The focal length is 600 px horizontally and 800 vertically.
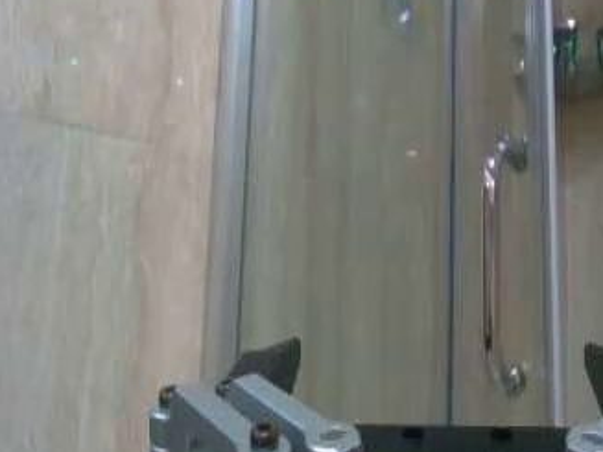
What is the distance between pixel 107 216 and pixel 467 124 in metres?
0.437

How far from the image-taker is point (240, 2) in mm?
814

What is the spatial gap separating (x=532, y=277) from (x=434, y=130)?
143 mm

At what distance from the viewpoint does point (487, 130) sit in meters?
0.509

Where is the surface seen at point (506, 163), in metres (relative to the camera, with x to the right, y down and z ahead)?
(0.176, -0.040, 0.493)

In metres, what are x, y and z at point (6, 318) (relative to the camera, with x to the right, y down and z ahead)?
(-0.298, 0.068, 0.695)

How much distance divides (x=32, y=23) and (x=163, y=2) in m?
0.150

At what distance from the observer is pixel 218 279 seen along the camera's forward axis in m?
0.794

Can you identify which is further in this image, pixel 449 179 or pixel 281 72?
pixel 281 72

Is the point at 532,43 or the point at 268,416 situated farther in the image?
the point at 532,43

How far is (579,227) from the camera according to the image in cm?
125.7

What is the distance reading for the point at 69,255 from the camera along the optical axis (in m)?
0.727

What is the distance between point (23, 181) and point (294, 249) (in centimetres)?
31.5

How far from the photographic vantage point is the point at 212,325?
79.3 cm

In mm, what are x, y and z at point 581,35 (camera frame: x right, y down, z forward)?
(606, -308, 1197)

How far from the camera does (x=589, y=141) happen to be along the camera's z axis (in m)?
1.252

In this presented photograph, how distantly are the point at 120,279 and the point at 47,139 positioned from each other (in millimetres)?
142

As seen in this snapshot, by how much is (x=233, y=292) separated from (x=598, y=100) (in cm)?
90.7

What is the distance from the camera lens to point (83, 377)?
2.406 ft

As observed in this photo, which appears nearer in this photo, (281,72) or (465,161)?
(465,161)

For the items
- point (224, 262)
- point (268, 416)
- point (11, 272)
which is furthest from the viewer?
point (224, 262)

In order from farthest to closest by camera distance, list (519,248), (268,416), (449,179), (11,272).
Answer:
(11,272), (449,179), (519,248), (268,416)

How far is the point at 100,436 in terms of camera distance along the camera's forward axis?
29.21 inches
